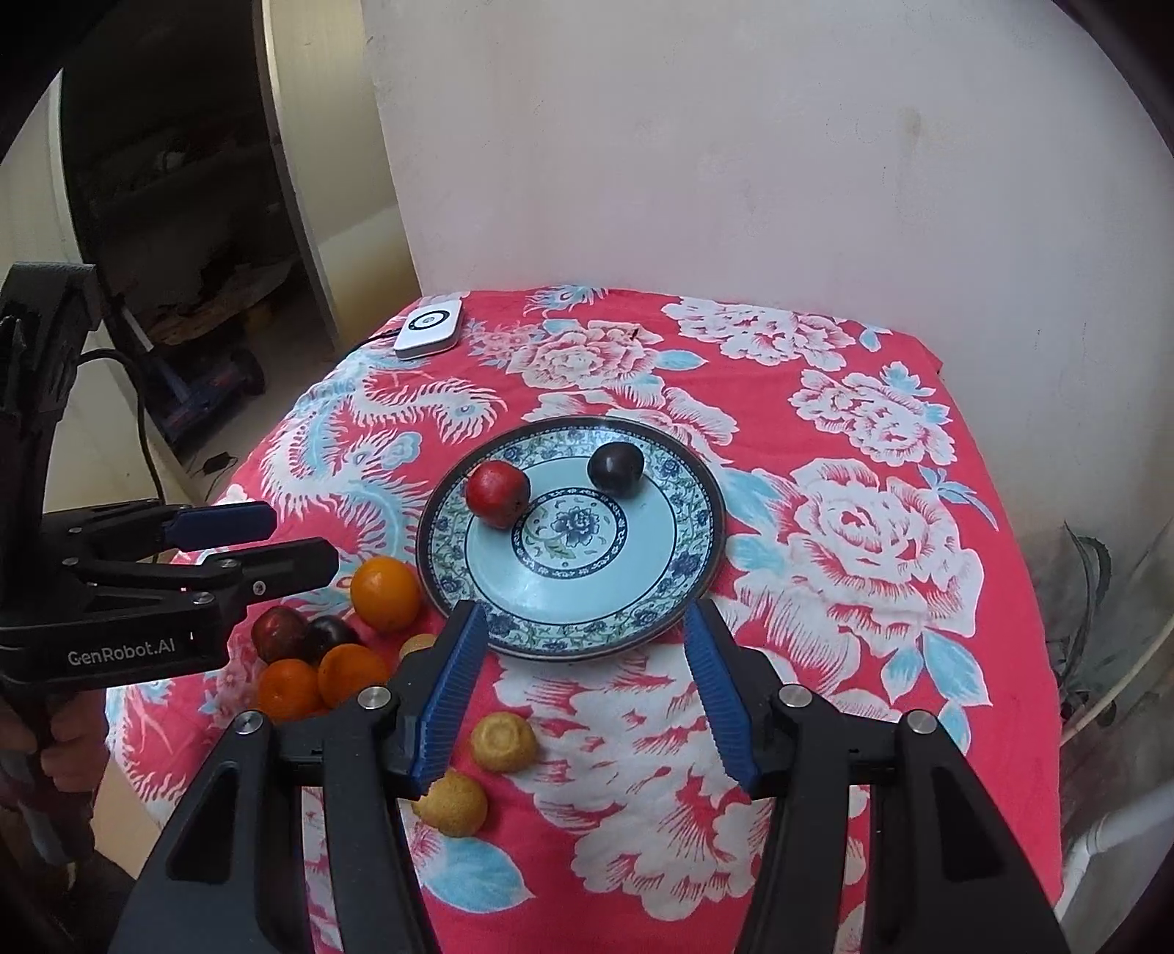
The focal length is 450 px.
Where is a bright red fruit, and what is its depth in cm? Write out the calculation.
Location: (495, 492)
Edges: (471, 474), (524, 510)
Apparent size = √((524 - 471)² + (510 - 474)²) = 64 px
Real size ≈ 3.1 cm
Depth = focal length × real size / apparent size = 450 × 3.1 / 64 = 21.8 cm
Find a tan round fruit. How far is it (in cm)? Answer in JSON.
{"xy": [454, 806], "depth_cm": 11.7}
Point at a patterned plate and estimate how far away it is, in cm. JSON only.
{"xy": [588, 574], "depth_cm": 20.1}
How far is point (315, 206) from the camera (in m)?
1.03
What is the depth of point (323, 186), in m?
1.02
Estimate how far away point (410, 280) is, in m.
1.51
